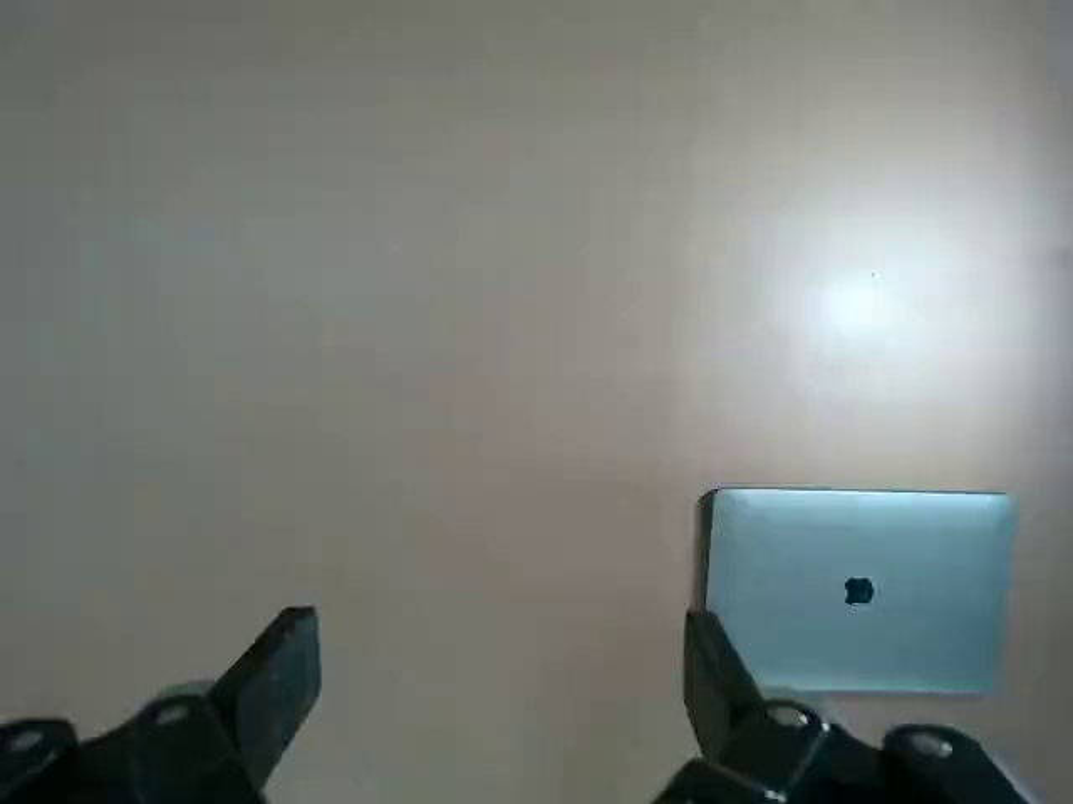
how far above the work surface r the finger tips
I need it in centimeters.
47.5
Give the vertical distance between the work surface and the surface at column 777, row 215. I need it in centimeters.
0.0
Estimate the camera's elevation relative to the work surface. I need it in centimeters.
62.3
